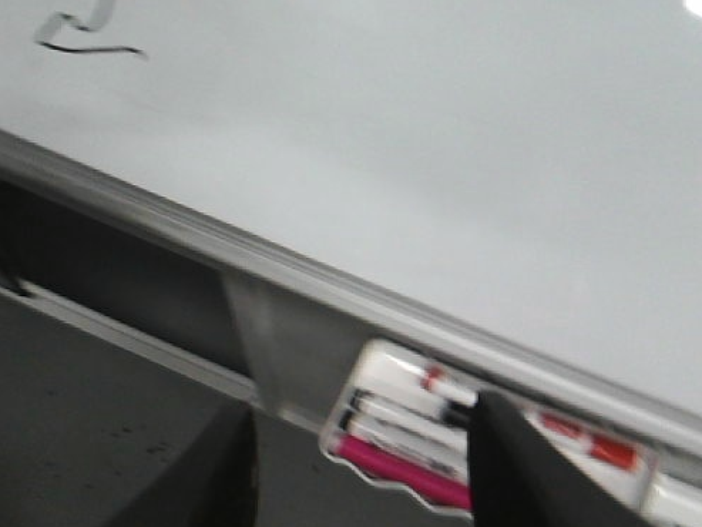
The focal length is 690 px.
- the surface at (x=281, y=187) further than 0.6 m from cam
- Nope
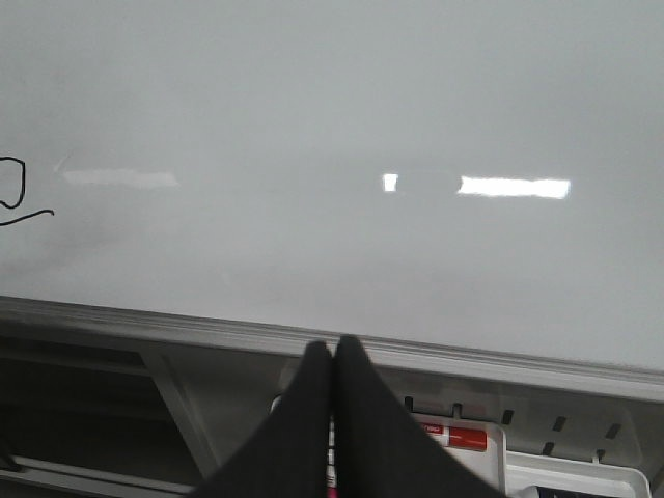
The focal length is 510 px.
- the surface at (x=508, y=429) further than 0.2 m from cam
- Yep
